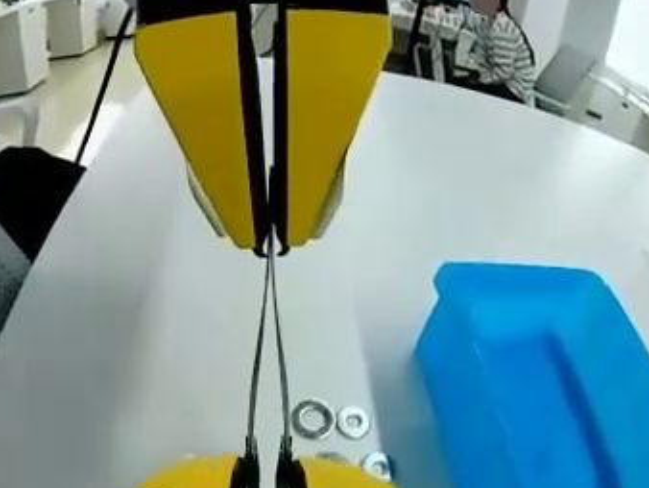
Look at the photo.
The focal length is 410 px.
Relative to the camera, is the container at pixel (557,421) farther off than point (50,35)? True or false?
false
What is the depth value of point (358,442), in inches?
~6.3 in
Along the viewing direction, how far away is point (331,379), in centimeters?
~18.4 cm
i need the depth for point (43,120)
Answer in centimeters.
~200.1 cm
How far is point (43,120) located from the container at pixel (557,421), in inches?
~107.9 in
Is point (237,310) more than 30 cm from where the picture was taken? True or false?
false
